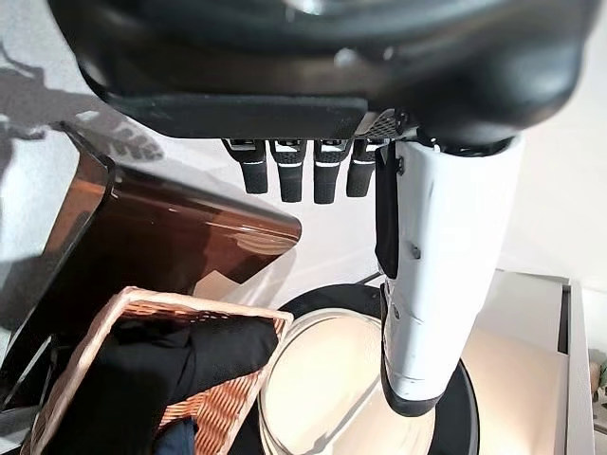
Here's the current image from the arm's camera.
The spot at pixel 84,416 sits 0.274 m from the camera.
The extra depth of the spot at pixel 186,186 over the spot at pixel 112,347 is 0.072 m.
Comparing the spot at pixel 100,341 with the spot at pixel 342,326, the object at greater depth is the spot at pixel 342,326.
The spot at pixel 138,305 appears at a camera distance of 0.307 m.
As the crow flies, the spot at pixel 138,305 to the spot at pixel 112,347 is 0.041 m.
